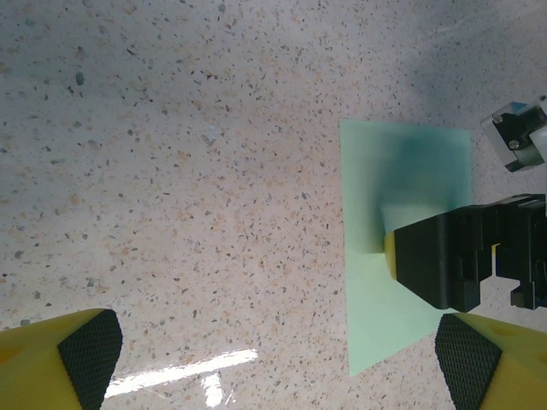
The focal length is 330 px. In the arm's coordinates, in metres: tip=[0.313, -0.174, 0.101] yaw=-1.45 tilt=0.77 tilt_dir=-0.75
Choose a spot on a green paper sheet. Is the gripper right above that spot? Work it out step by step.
Green paper sheet: at (405, 172)
Spot straight below the gripper: (169, 271)
Gap right in the picture ≈ 0.197 m
Gap up in the picture ≈ 0.061 m
Picture right, in the arm's axes = (cos(yaw), sin(yaw)) = (cos(-1.45), sin(-1.45)) = (0.121, -0.993)
Picture up, in the arm's axes = (-sin(yaw), cos(yaw)) = (0.993, 0.121)
Move = gap right × picture right + gap up × picture up = 0.197 × (0.121, -0.993) + 0.061 × (0.993, 0.121) = (0.084, -0.188) m
New position = tip + move = (0.313, -0.174) + (0.084, -0.188) = (0.397, -0.362) m
Length of the move = √(0.084² + (-0.188)²) = 0.206 m
Lined up (within 0.02 m)? 0.206 ≥ 0.02, so no
